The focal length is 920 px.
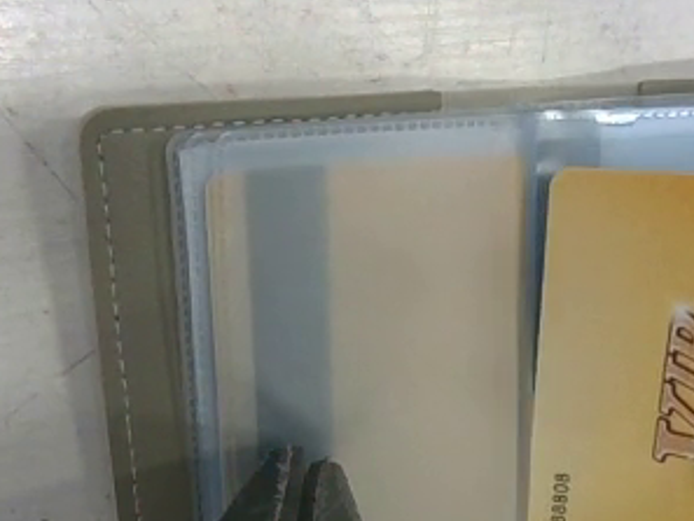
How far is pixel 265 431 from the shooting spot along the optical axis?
0.146m

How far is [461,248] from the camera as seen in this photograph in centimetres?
15.2

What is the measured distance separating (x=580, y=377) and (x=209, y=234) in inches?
2.68

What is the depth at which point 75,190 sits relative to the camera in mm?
137

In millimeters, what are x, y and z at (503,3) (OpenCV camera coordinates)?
(27, -44, 165)

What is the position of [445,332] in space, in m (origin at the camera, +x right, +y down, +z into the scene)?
(0.016, 0.012, 0.153)

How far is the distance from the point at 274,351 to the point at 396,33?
5.6cm

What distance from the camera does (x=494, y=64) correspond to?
166 millimetres

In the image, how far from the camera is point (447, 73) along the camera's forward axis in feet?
0.530

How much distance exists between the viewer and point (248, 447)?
0.476ft

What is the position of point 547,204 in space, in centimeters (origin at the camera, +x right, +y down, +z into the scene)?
(3.3, -0.9, 15.6)

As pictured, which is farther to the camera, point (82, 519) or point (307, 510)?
point (82, 519)

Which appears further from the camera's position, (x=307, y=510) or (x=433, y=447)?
(x=433, y=447)

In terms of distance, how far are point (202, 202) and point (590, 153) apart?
0.216 ft

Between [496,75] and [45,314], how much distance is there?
8.7 centimetres

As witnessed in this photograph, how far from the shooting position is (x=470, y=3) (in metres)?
0.162

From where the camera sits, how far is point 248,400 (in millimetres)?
144

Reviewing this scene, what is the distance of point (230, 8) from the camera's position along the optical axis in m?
0.145

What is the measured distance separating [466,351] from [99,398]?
0.198 ft

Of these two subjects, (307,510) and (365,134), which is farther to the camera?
(365,134)

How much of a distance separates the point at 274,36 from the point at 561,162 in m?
0.051
